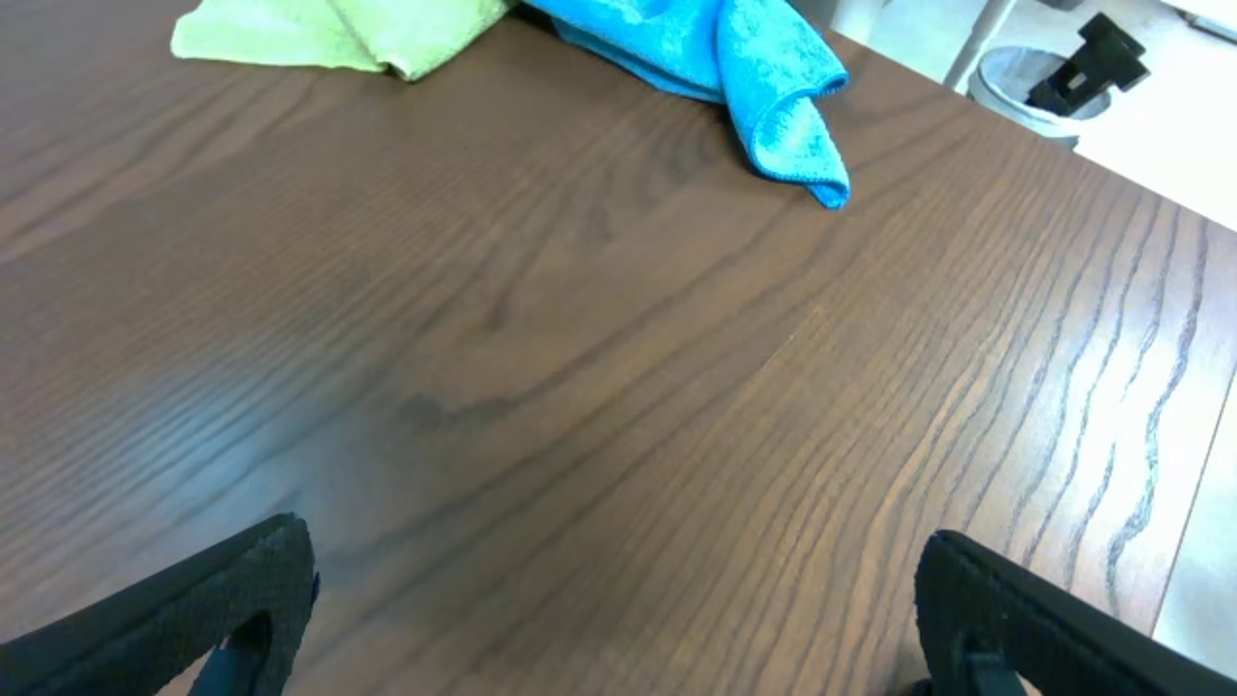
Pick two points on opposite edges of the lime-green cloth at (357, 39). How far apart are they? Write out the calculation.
Actual size: about 17.5 cm
Opposite edges: (172, 39), (472, 39)
Apparent size = 472 - 172 = 300 px
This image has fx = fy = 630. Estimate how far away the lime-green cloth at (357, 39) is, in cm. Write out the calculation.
Distance = focal length * actual size / apparent size = 630 * 17.5 / 300 = 36.8 cm
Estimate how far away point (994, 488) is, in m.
0.255
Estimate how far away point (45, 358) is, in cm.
24.9
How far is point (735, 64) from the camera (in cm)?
34.4
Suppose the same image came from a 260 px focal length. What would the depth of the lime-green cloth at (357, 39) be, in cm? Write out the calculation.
Distance = focal length * actual size / apparent size = 260 * 17.5 / 300 = 15.2 cm
